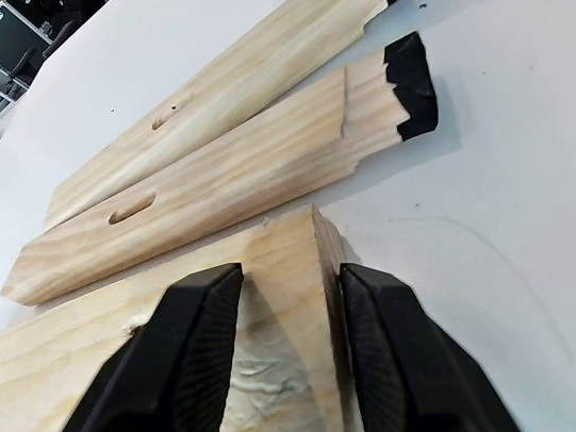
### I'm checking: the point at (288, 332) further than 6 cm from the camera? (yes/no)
Yes

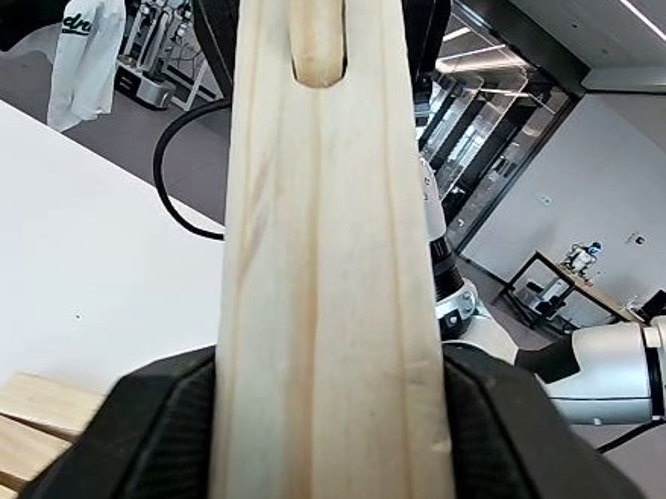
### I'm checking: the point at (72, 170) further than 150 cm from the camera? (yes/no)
No

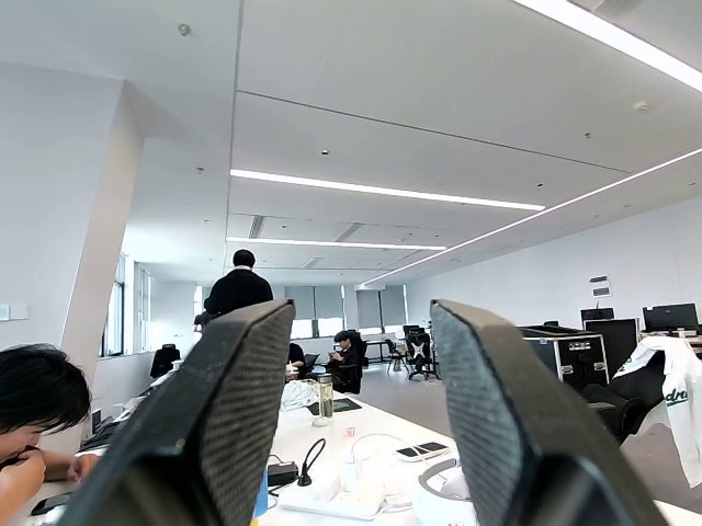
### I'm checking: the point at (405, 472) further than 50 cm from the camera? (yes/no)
Yes

